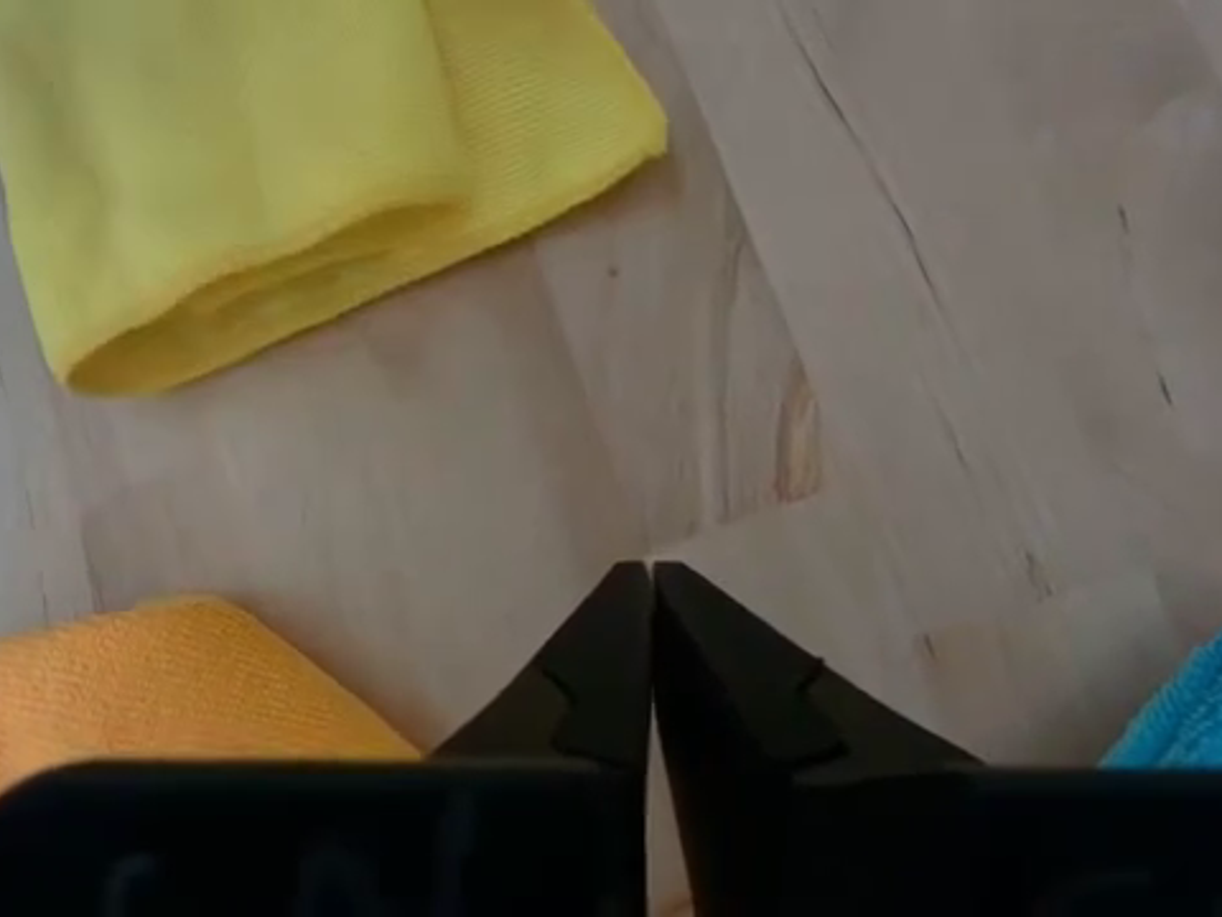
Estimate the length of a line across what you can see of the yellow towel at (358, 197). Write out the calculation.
Physical size: about 14.1 cm
Opposite edges: (6, 197), (594, 197)
Size in the image = 594 - 6 = 588 px
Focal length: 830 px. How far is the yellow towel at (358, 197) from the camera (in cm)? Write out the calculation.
Distance from the camera = focal length * physical size / size in the image = 830 * 14.1 / 588 = 19.9 cm
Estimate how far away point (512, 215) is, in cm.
18.4
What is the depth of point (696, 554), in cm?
17.3
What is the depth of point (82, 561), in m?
0.209
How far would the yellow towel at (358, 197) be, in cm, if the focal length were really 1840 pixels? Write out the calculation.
Distance from the camera = focal length * physical size / size in the image = 1840 * 14.1 / 588 = 44.1 cm
